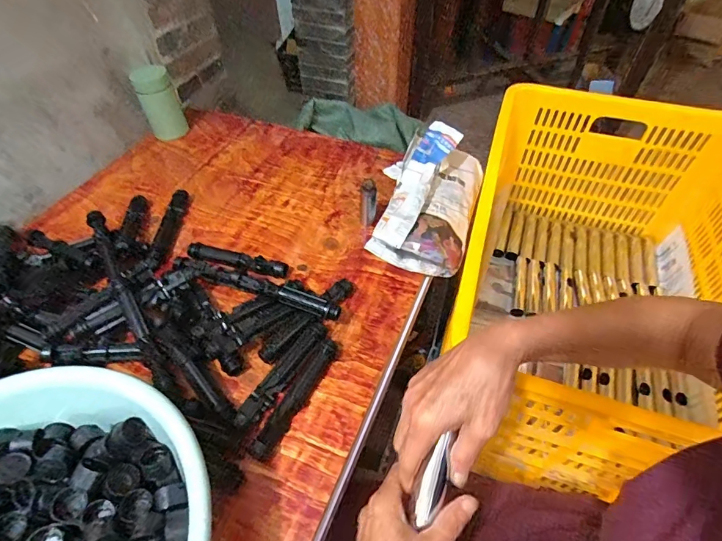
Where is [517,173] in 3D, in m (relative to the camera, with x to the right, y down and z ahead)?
(0.337, -0.208, 0.883)

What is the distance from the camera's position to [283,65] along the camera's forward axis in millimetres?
2190

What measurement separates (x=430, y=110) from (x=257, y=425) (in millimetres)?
2299

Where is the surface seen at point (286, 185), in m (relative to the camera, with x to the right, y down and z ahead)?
(-0.128, -0.146, 0.706)

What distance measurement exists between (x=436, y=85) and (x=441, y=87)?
0.032 m

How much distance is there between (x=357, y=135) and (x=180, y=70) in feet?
1.637

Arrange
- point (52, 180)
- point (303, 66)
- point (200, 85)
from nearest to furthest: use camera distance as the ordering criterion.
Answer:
1. point (52, 180)
2. point (200, 85)
3. point (303, 66)

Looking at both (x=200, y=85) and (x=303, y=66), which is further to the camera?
(x=303, y=66)

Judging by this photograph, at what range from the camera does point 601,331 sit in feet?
1.083

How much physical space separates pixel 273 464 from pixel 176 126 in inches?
26.84

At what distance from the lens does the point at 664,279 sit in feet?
2.680

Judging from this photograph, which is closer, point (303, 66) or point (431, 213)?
point (431, 213)

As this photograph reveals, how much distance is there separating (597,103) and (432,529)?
76.2 centimetres

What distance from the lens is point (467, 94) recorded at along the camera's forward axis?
2.332m

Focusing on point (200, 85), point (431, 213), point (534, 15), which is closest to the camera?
point (431, 213)

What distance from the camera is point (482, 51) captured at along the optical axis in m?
2.156

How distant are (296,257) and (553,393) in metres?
0.371

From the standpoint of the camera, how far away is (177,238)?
62.7cm

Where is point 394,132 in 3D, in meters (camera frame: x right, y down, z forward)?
(0.103, -0.421, 1.249)

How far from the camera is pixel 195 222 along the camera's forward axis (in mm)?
648

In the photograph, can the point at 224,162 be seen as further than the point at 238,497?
Yes

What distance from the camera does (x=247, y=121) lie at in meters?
0.846

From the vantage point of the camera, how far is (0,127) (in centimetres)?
60.1
